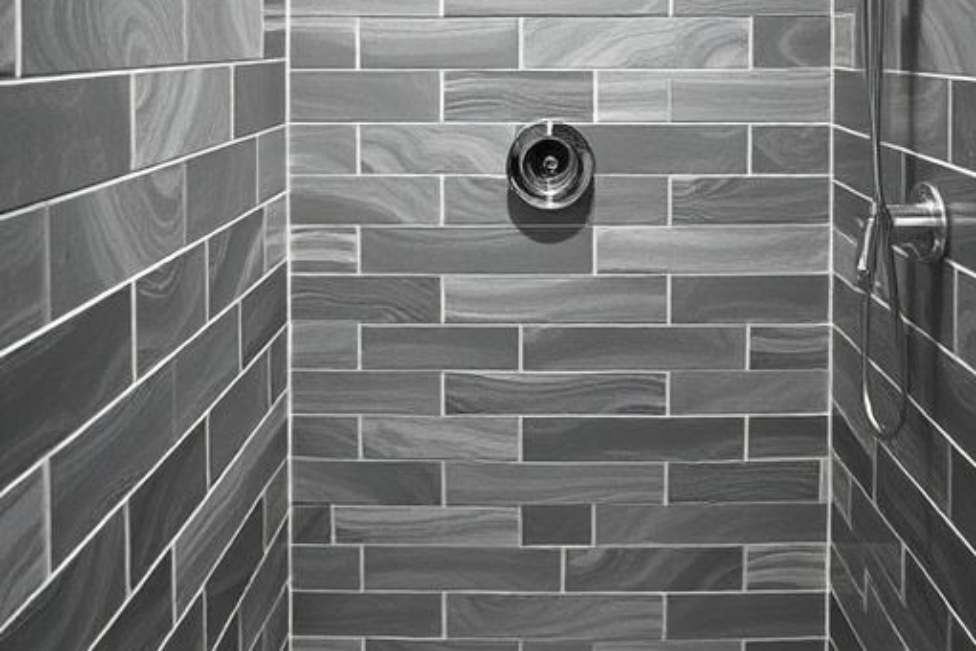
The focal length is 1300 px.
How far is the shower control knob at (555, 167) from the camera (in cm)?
247.1
